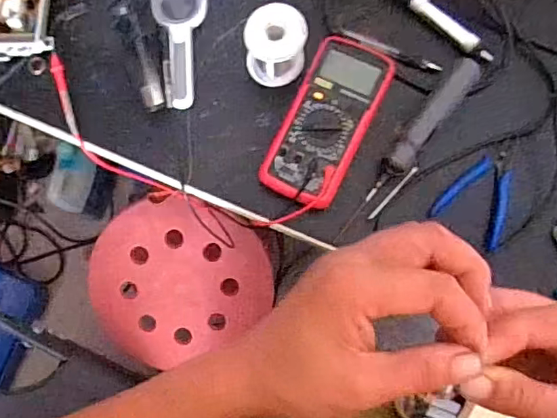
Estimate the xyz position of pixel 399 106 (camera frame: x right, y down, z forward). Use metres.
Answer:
(0.140, -0.119, 0.663)

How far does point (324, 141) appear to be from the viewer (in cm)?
62.8

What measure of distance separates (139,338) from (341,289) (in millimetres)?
704

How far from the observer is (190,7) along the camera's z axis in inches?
26.81

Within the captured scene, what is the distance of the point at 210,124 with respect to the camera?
664 mm

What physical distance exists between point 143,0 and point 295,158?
0.277m

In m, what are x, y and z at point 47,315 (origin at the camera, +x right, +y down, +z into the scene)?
(-0.607, 0.278, 1.304)

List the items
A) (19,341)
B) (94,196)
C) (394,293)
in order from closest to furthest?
(394,293)
(19,341)
(94,196)

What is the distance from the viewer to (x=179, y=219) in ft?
2.786

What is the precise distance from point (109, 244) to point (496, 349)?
2.309 feet

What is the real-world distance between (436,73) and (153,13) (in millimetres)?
349

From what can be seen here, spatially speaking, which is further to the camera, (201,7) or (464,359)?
(201,7)

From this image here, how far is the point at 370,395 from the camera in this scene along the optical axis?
0.727 feet

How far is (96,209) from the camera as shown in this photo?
4.250ft

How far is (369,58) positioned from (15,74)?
44.2 centimetres

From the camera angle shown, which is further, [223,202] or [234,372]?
[223,202]

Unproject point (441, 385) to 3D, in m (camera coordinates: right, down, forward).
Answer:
(0.068, 0.075, 0.226)

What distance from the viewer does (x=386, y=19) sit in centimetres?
69.8

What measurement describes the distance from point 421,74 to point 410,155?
0.345ft

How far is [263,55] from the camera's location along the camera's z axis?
0.621 m

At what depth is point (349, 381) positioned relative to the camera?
222mm

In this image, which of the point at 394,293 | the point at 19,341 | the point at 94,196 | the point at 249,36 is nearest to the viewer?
the point at 394,293

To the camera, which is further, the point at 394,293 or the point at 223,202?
the point at 223,202
